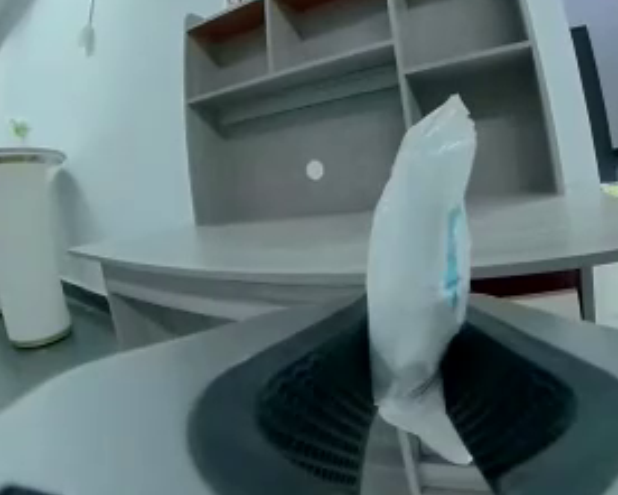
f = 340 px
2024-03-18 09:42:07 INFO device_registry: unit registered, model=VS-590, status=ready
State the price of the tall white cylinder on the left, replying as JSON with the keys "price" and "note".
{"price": null, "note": "The price can't be told from the photo."}
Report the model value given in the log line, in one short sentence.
The model in the log line is VS-590.
By how much does the camera's distance to point [598, 59] exceed its distance to point [397, 52] (centimeters)?
185 cm
How far off is point [493, 27] from whoever took this picture (centimeters)?
54 cm
I want to know how far the wrapper near [422, 249] is from the camera. In centimeters, please.
9 cm
Given 40 cm, is point [480, 178] nearer the camera than that? Write 1 for yes and 0 for no.
0
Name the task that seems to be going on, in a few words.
Handling a white plastic package with a gripper.
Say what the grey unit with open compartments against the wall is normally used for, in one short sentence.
It is normally used for storing and displaying things such as books.
